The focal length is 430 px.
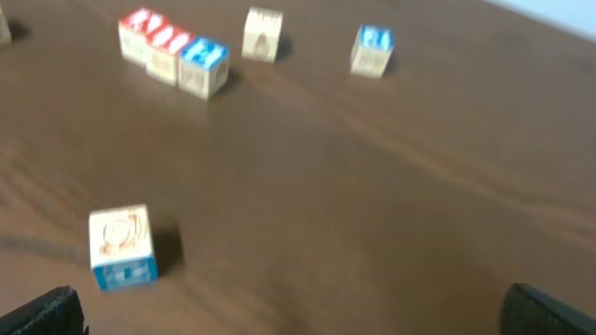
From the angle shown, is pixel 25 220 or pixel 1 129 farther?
pixel 1 129

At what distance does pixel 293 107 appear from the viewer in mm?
352

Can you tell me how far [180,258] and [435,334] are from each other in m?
0.154

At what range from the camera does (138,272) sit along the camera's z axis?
224mm

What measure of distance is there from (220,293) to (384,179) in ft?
0.482

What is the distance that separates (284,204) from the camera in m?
0.289

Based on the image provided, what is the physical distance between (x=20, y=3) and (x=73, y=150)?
0.626ft

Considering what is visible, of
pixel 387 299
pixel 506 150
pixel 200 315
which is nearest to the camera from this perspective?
pixel 200 315

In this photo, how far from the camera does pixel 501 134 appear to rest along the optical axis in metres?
0.381

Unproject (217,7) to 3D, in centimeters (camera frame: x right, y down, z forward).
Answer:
(-8.1, -16.1, 42.7)

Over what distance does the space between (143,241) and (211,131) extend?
119 mm

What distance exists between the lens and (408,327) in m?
0.250

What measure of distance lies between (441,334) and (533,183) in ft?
0.540

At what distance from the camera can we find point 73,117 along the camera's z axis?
0.303 meters

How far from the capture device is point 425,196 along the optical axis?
31.7 cm

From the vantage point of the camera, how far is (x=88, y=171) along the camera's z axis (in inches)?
10.85

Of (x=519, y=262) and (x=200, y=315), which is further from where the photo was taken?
(x=519, y=262)

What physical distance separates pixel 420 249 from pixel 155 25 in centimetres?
26.3

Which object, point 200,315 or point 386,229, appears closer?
point 200,315

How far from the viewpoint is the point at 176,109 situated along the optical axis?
0.327m

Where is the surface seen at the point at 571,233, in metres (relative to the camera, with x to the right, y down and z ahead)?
(0.201, 0.049, 0.320)

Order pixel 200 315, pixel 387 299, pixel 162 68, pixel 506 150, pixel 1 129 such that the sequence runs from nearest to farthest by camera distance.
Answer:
pixel 200 315 < pixel 387 299 < pixel 1 129 < pixel 162 68 < pixel 506 150

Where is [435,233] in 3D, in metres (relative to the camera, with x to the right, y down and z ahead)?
(0.093, 0.045, 0.297)
